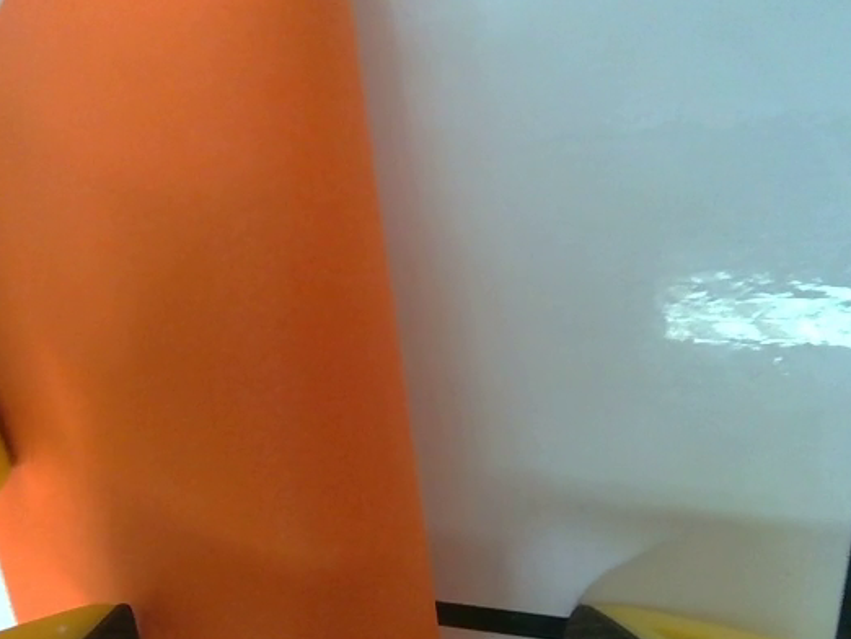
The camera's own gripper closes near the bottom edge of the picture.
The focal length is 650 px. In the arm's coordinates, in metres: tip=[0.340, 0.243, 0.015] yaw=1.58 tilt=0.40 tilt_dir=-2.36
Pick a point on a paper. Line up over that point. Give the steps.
Paper: at (181, 325)
Where the gripper would land: (357, 634)
Offset right in the image: about -0.023 m
Offset up in the image: about 0.045 m
Image right, in the arm's axes = (cos(yaw), sin(yaw)) = (cos(1.58), sin(1.58)) = (-0.009, 1.000)
Image up, in the arm's axes = (-sin(yaw), cos(yaw)) = (-1.000, -0.009)
Move = offset right * image right + offset up * image up = -0.023 * (-0.009, 1.000) + 0.045 * (-1.000, -0.009) = (-0.045, -0.023) m
New position = tip + move = (0.340, 0.243) + (-0.045, -0.023) = (0.295, 0.220) m
Distance to move = sqrt((-0.045)^2 + (-0.023)^2) = 0.051 m
Lined up before moving (within 0.02 m)? 0.051 >= 0.02, so no
